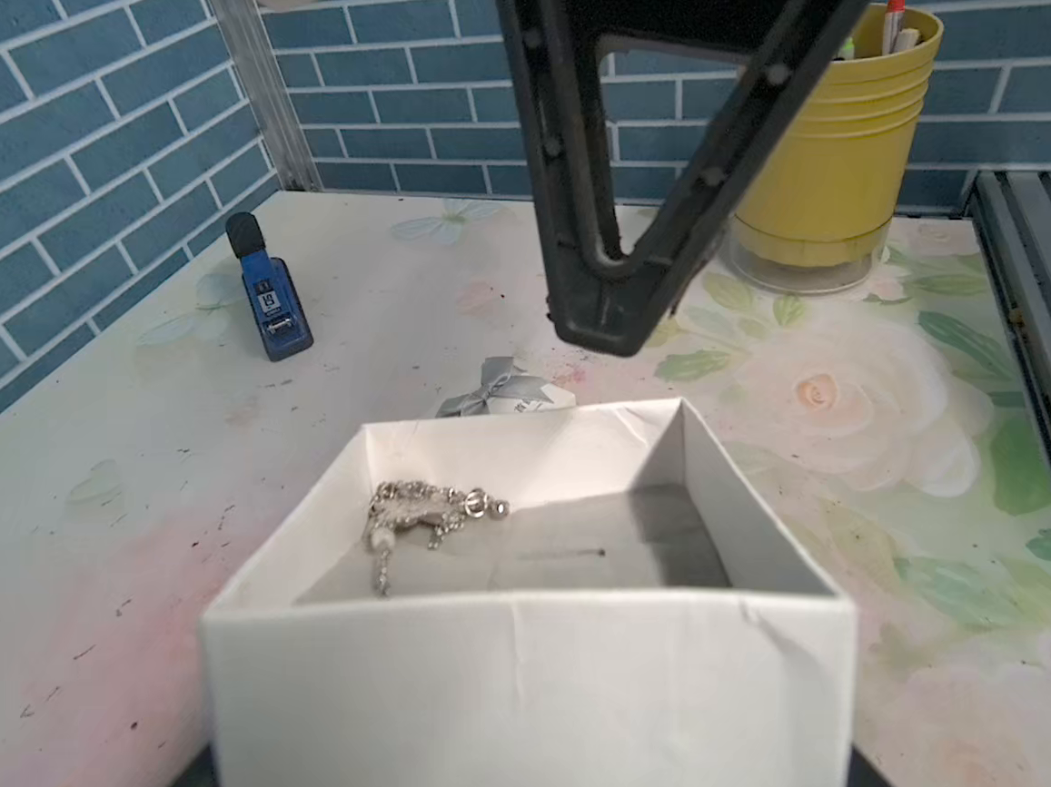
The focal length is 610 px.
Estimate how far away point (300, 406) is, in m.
0.435
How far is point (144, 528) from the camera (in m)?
0.375
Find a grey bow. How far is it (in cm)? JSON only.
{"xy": [503, 380], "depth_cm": 38.9}
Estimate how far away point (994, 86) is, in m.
0.481
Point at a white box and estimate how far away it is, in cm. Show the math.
Pixel: (630, 713)
Endpoints: (202, 620), (856, 620)
Size in pixels = 856 − 202 = 654 px
True size ≈ 7.0 cm
Distance = focal length × true size ÷ size in pixels = 610 × 7.0 ÷ 654 = 6.5 cm
